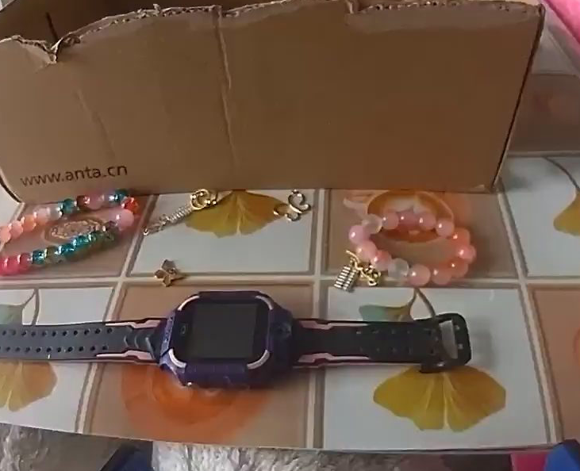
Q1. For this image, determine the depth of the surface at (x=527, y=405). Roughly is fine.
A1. 17 cm

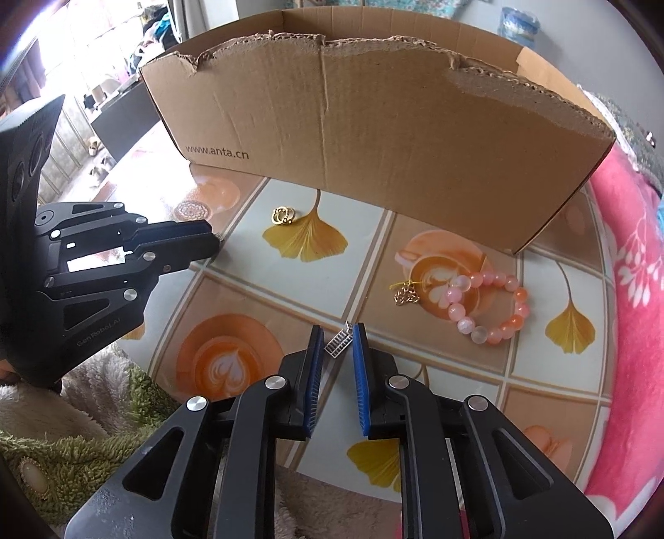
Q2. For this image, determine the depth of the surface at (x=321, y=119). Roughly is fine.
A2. 12 cm

